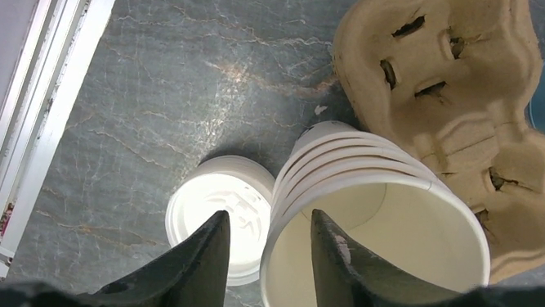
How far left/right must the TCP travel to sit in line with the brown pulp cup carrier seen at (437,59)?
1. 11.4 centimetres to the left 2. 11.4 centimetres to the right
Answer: 2. 11.4 centimetres to the right
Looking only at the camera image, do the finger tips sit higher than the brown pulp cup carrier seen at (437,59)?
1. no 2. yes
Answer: 1. no
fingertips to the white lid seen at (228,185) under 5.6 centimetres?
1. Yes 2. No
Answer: 2. No
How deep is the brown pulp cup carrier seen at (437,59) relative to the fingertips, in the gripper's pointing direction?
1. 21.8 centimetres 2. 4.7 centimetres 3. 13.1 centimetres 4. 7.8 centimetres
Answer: 3. 13.1 centimetres
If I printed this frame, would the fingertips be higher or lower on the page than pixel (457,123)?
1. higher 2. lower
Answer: 2. lower
